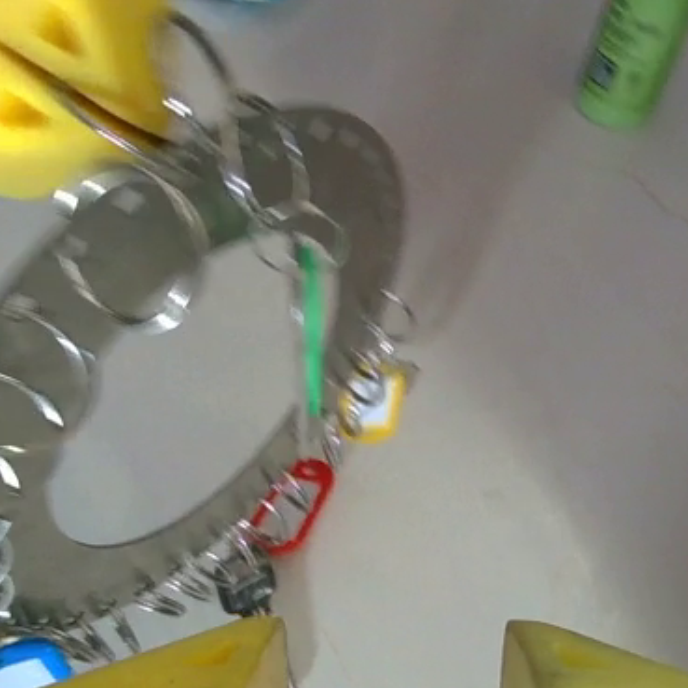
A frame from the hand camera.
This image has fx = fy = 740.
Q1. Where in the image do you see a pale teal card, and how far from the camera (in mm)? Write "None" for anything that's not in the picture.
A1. None

